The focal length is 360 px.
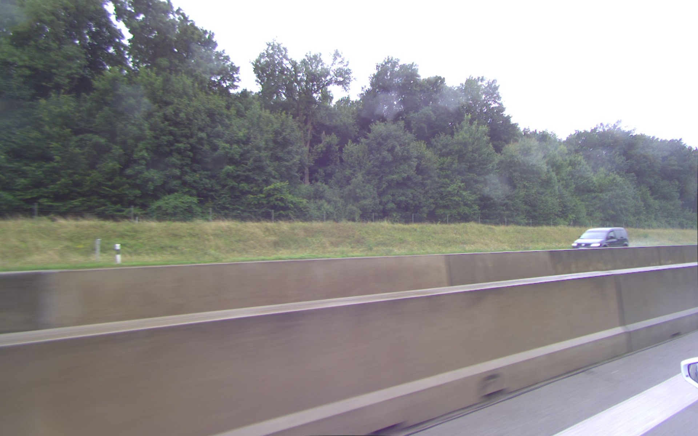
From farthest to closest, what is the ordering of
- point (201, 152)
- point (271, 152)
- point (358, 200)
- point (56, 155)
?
point (358, 200) → point (271, 152) → point (201, 152) → point (56, 155)

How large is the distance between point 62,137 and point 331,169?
35.9 meters

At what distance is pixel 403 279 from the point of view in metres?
6.37

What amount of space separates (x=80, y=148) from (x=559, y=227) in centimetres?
5483

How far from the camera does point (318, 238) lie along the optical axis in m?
28.5

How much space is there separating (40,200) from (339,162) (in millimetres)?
42229

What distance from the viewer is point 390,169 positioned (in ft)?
158

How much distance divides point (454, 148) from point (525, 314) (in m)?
53.6

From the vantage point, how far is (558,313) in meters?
3.67

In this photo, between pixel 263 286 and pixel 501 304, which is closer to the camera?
pixel 501 304

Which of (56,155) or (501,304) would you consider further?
(56,155)

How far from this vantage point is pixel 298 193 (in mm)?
41052

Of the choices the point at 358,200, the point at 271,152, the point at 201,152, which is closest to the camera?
the point at 201,152

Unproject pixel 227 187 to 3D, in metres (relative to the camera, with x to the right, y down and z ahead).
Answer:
(-12.70, -3.26, 36.57)

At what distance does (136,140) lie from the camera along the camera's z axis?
32468 millimetres

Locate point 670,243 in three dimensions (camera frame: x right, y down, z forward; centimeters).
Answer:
(1100, 78, 1236)

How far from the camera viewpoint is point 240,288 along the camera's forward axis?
494 centimetres

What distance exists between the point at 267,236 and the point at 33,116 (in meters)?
22.9

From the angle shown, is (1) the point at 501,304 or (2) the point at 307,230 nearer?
(1) the point at 501,304

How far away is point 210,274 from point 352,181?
40.4 m

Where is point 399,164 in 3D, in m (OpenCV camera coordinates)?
(6.43, -7.21, 47.73)

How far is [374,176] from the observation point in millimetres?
47371

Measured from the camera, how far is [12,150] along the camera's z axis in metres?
29.3
